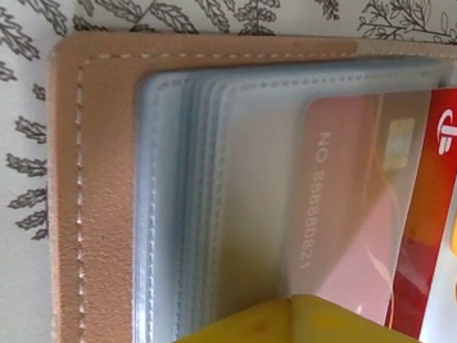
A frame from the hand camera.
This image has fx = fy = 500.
If a crop mistakenly cut the red credit card near (451, 105) out of the photo, which half was removed, right or left? Right
If the red credit card near (451, 105) were slid straight up to the top edge of the photo, would it still be in the right half? Yes
Would the part of the tan card holder near (96, 68) survive a crop that discards the left half of the image? No
Assuming identical actual sizes, which would cover fewer pixels: the red credit card near (451, 105) or the wallet near (126, 93)? The red credit card
